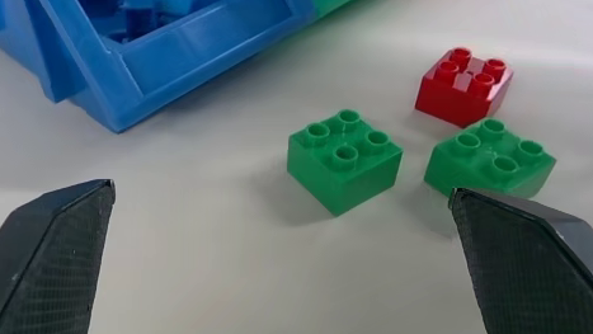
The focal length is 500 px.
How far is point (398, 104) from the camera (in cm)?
25.0
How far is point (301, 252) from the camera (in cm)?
18.4
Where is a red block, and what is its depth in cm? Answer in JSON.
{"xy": [465, 88], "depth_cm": 23.1}
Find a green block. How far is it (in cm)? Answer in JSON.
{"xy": [343, 160], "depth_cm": 18.8}
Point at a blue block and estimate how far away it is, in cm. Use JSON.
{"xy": [38, 20], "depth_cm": 21.2}
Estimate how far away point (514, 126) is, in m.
0.23
